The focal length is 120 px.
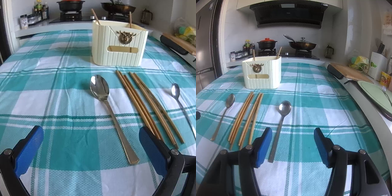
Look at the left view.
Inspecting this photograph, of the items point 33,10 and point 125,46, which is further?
point 33,10

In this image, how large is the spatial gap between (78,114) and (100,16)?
49.68 inches

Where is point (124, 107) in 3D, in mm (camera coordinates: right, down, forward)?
(54, 19, 231)

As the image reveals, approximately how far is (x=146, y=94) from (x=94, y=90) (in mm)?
122

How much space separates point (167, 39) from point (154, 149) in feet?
2.465

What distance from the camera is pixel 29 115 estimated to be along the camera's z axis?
0.196 m

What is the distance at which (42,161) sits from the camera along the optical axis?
0.459 feet

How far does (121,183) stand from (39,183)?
0.368 ft

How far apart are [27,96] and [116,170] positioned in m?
0.234

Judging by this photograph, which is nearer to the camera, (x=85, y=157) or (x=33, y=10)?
(x=85, y=157)

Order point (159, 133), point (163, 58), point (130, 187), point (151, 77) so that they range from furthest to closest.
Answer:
point (163, 58)
point (151, 77)
point (159, 133)
point (130, 187)

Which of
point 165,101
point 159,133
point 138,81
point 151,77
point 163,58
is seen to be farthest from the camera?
point 163,58

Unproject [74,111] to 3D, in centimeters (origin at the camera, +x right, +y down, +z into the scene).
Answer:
(-4.3, 2.6, 21.5)

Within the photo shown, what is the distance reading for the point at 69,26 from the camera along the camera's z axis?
64.9 centimetres

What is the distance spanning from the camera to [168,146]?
0.556 ft

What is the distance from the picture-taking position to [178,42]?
0.502m

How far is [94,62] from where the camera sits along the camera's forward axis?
1.161 ft

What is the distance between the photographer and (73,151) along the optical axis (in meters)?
0.160

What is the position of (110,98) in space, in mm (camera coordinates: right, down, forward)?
(26, 2, 247)

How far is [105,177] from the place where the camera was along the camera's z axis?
0.439ft

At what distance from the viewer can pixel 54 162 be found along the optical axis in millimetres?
142

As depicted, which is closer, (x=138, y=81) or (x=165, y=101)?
(x=165, y=101)

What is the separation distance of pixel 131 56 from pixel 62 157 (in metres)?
0.319
